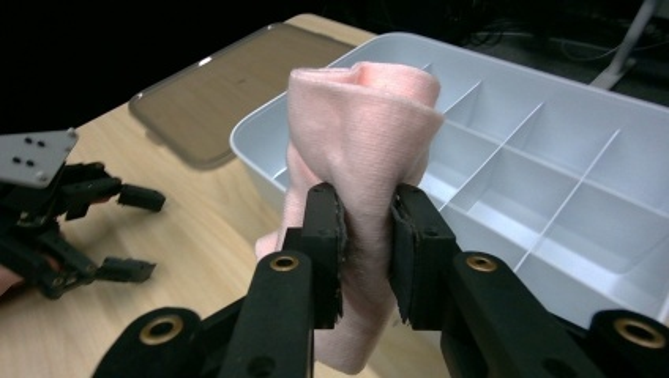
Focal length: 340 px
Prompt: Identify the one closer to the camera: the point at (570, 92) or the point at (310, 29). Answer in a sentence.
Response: The point at (570, 92) is closest.

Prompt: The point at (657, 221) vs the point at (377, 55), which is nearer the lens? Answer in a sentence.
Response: The point at (657, 221) is nearer the lens.

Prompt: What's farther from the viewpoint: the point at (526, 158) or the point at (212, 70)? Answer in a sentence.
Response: The point at (212, 70) is farther.

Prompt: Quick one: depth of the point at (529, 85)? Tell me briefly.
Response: Depth: 30.9 centimetres.

